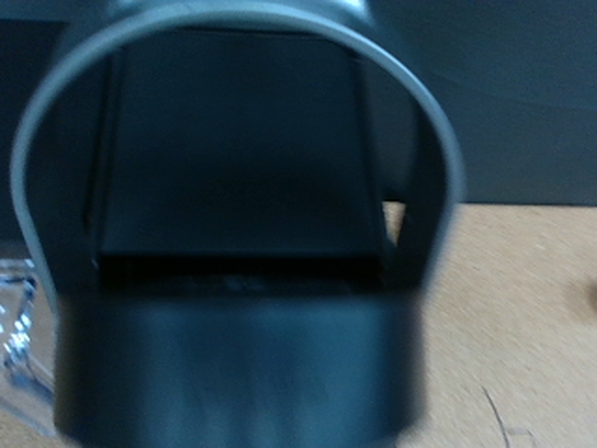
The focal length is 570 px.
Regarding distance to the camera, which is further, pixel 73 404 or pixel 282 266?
pixel 282 266

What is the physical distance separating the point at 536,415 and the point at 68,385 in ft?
1.554

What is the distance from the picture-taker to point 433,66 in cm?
44.1

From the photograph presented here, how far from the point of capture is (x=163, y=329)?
0.406 feet

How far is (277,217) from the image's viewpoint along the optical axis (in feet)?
0.763

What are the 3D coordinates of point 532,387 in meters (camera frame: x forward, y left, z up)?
(0.524, -0.205, -0.149)

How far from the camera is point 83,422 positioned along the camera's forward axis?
0.133 metres

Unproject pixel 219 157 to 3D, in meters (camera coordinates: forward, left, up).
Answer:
(0.245, 0.038, 0.028)

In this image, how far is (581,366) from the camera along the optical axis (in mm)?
540

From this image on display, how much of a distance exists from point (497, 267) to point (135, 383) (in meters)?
0.513

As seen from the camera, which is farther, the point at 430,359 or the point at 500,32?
the point at 430,359

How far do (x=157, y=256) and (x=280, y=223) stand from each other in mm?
50

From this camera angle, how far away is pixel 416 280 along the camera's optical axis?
190 millimetres

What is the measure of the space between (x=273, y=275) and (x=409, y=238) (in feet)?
0.195

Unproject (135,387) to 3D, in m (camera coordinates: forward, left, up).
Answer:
(0.125, 0.037, -0.036)

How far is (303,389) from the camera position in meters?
0.125

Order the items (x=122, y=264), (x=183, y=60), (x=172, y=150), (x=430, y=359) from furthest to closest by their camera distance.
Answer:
(x=430, y=359), (x=183, y=60), (x=172, y=150), (x=122, y=264)

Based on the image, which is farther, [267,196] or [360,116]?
[360,116]

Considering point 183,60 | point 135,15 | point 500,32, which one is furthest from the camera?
point 500,32

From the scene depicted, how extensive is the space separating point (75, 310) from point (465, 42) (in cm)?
35.6

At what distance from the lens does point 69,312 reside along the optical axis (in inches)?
5.50

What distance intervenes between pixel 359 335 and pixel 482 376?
43.4 cm

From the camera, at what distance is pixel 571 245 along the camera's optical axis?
607mm
